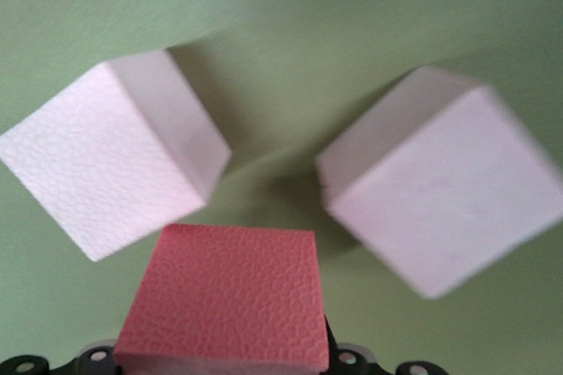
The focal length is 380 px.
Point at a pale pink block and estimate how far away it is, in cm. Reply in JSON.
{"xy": [439, 180], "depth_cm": 12.7}
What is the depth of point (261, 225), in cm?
21.0
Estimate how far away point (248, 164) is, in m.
0.20
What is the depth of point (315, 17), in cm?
16.4
